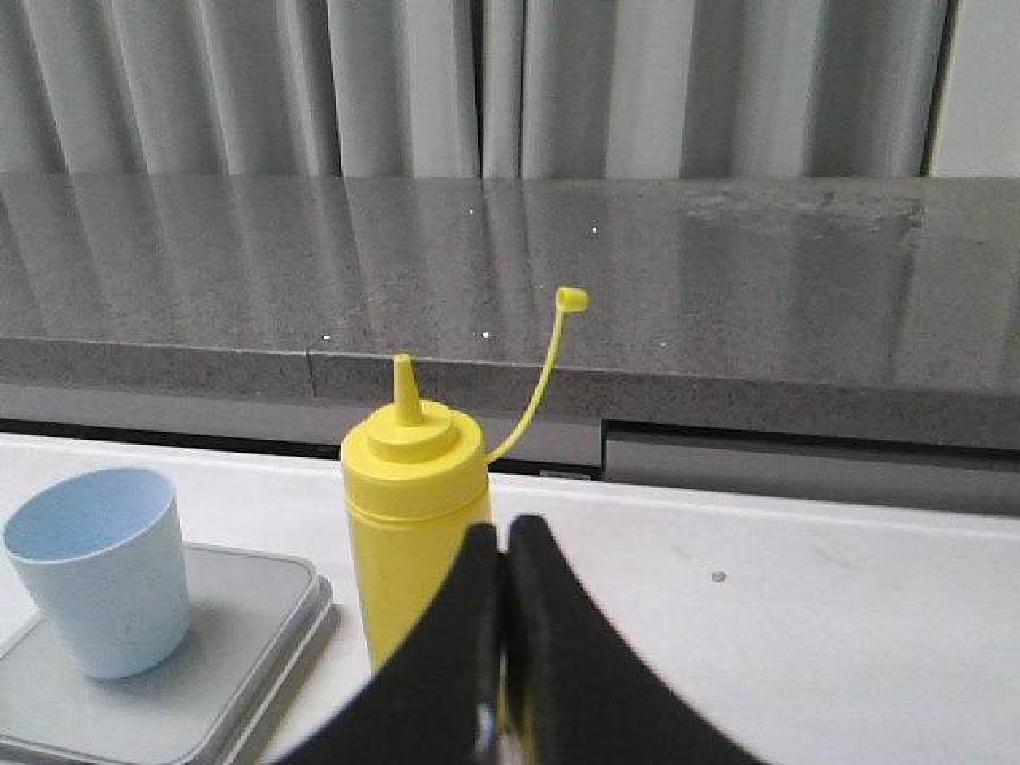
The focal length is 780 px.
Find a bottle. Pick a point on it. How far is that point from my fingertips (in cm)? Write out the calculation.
Where the fingertips would meet: at (525, 579), depth ≈ 11.7 cm
Bottle: at (416, 461), depth ≈ 32.3 cm
Ahead = object depth − fingertip depth = 32.3 − 11.7 = 20.6 cm
Right of the fingertips ≈ -3.9 cm
Down from the fingertips ≈ 0.8 cm
Total distance = √(ahead² + right² + down²) = √(20.6² + (-3.9)² + 0.8²) = 21.0 cm
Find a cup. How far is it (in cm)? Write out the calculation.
Pixel: (86, 585)
Edge pixels: (82, 476), (112, 678)
Size in pixels = √((112 − 82)² + (678 − 476)²) = 204 px
Physical size ≈ 10.1 cm
Depth = focal length × physical size / size in pixels = 780 × 10.1 / 204 = 38.6 cm
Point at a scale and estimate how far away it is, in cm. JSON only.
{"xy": [207, 708], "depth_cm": 37.6}
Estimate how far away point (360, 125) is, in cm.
116.1
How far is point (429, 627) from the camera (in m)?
0.08
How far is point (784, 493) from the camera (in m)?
0.57
